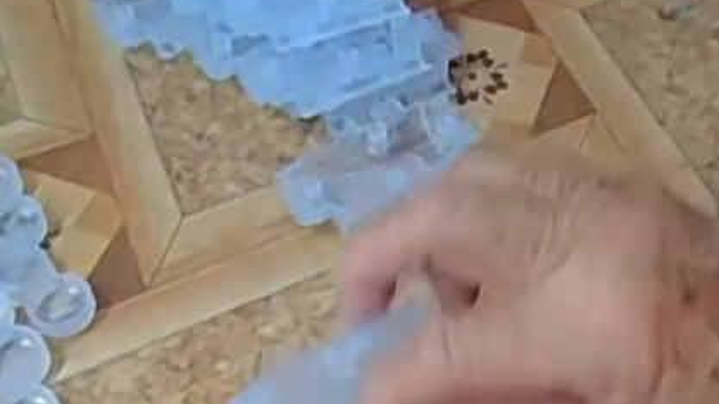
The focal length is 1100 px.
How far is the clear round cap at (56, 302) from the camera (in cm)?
35.5
